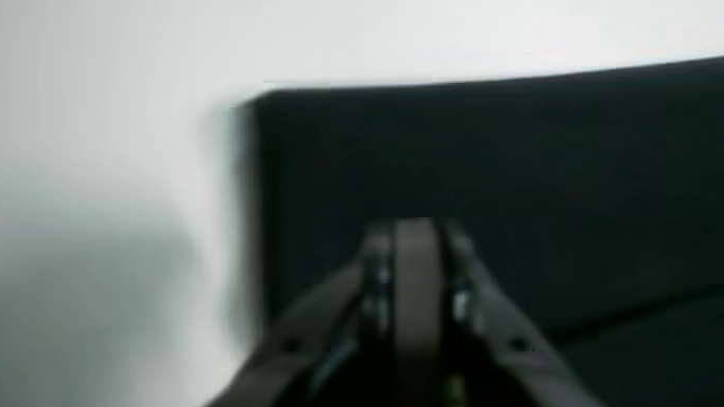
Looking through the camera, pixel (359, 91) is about 20.7 cm away.
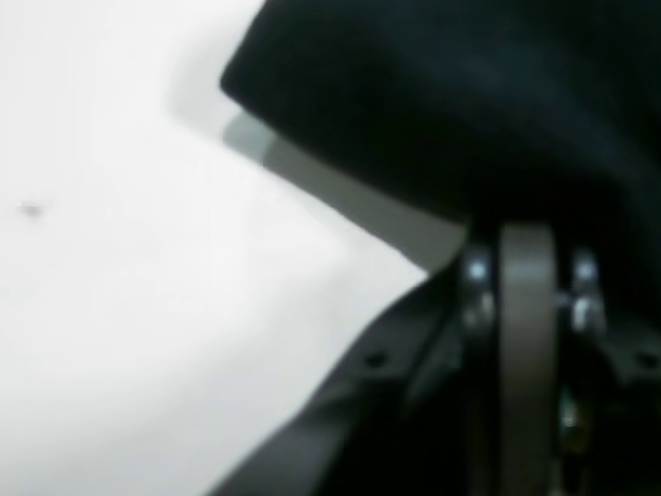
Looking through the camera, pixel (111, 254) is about 12.2 cm away.
